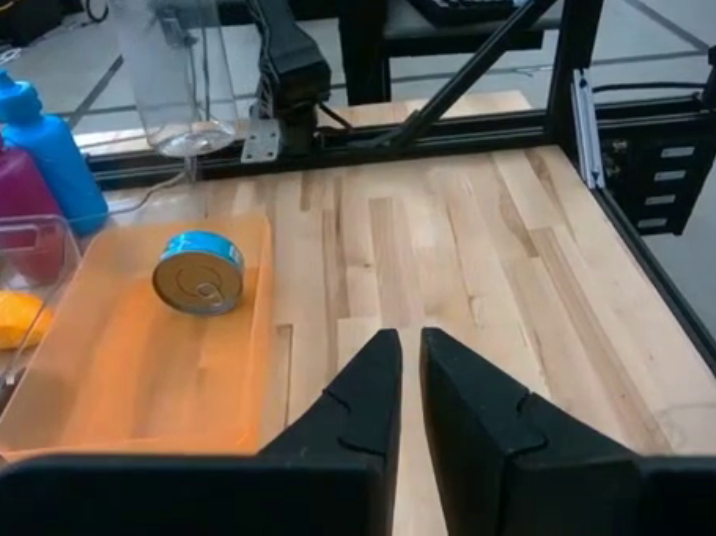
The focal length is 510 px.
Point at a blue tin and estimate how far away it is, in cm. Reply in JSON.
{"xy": [199, 272], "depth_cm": 48.7}
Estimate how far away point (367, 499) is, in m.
0.036
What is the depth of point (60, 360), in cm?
44.3
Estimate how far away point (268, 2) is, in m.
0.617
